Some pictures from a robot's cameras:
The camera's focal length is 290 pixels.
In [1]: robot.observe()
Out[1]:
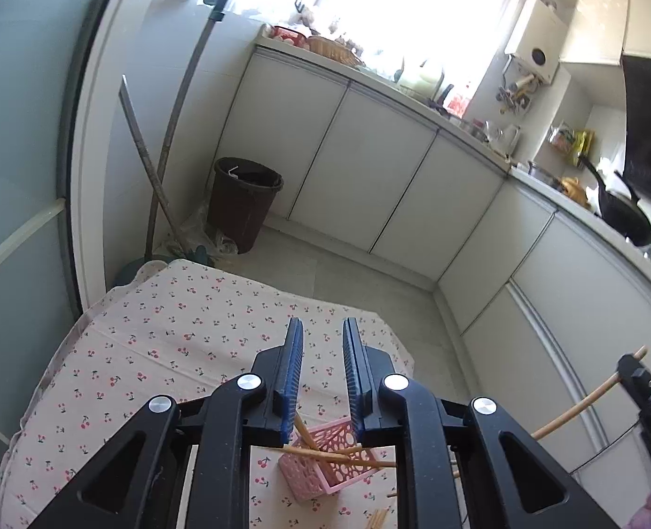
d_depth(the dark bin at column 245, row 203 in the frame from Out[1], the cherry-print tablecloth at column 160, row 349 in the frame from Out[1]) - 557 millimeters
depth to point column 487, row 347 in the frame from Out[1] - 929 millimeters
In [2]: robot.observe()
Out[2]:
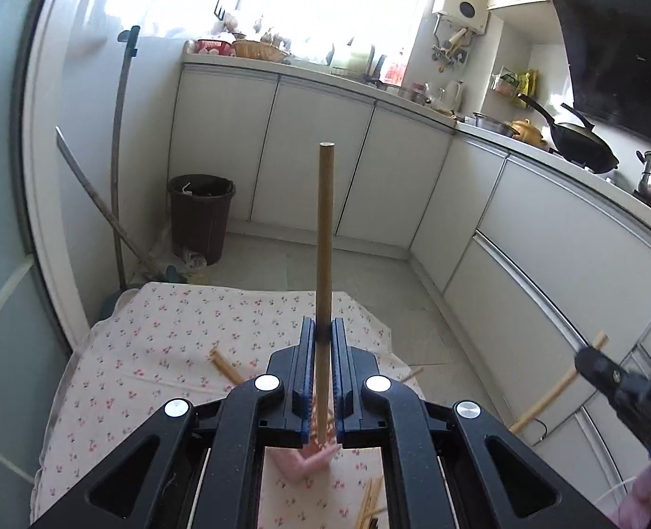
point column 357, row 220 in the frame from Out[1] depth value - 1253 millimeters
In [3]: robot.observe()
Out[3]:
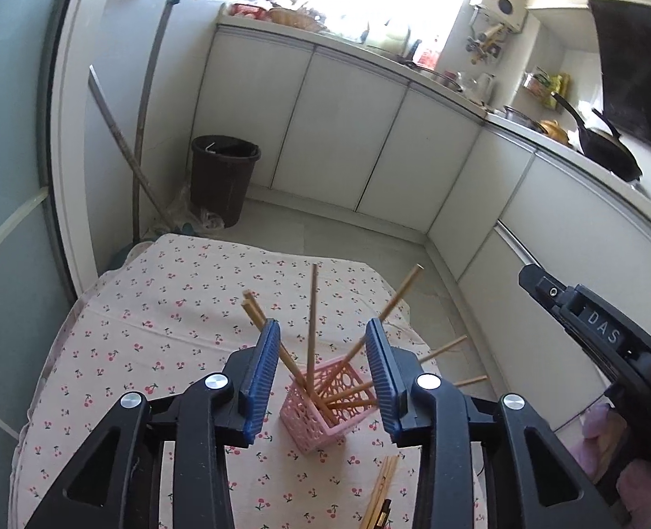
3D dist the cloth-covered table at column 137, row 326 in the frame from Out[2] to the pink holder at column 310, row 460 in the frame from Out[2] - 389 millimeters
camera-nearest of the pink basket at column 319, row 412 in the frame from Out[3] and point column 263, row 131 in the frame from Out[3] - The pink basket at column 319, row 412 in the frame from Out[3]
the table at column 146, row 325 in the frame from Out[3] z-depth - 360 millimeters
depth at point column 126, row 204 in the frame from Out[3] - 659 millimeters
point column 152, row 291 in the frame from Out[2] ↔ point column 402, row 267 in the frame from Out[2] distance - 1197 millimeters
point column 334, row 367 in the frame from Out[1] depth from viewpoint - 482 millimeters
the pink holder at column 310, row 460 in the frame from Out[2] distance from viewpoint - 255 millimeters
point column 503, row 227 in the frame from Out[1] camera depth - 1046 millimeters
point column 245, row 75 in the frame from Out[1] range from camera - 920 millimeters
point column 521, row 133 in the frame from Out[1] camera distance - 1363 millimeters
